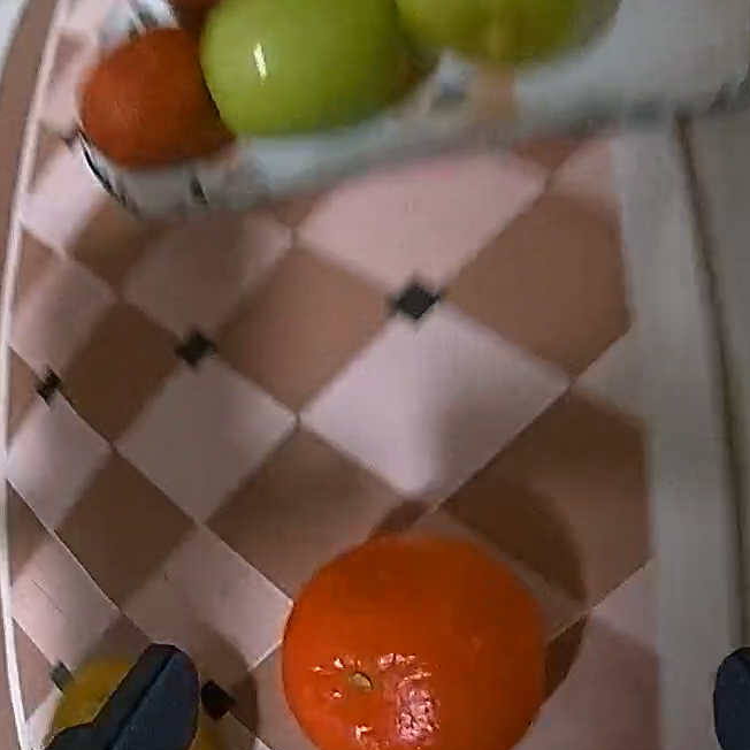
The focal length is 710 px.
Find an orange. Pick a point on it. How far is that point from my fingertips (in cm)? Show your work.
Where the fingertips would meet: at (458, 655), depth ≈ 12.9 cm
Orange: at (411, 651), depth ≈ 14.7 cm
Forward = object depth − fingertip depth = 14.7 − 12.9 = 1.8 cm
Right of the fingertips ≈ -1.0 cm
Down from the fingertips ≈ 0.4 cm
Distance = √(forward² + right² + down²) = √(1.8² + (-1.0)² + 0.4²) = 2.1 cm
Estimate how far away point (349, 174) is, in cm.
21.4
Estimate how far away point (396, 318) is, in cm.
20.5
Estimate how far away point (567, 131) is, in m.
0.190
